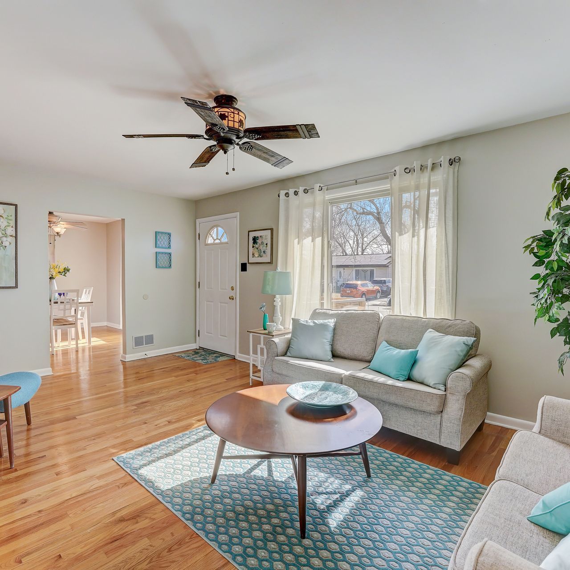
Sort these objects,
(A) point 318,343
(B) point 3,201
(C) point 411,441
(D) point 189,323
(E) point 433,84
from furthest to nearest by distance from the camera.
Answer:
(D) point 189,323, (B) point 3,201, (A) point 318,343, (C) point 411,441, (E) point 433,84

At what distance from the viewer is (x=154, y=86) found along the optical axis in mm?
2305

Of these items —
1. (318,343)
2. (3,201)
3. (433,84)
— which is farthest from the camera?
(3,201)

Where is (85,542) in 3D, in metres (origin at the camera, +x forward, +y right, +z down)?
(1.72, -0.98, 1.26)

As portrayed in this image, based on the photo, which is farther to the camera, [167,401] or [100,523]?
[167,401]

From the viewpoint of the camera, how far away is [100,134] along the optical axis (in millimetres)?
3092

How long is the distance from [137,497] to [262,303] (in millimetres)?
3035

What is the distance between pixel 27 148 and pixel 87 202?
4.29ft

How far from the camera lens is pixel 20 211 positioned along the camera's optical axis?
417 cm

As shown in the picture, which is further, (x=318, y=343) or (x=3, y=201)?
(x=3, y=201)

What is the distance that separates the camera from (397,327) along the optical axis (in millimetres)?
3193

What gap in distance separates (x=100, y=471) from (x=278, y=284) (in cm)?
242

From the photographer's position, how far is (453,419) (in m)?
2.36

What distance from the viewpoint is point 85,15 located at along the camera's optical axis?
5.46ft

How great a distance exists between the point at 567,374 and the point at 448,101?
2240 mm

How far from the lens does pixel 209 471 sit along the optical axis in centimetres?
233

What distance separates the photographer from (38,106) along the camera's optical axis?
8.46 ft

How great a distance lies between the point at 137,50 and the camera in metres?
1.93

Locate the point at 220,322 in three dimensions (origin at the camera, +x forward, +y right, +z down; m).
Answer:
(5.61, -1.04, 0.59)

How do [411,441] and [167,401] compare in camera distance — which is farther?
[167,401]

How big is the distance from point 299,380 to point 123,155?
2.91m

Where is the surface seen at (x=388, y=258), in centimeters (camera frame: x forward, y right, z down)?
(371, 110, -28)

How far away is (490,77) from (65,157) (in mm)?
3964
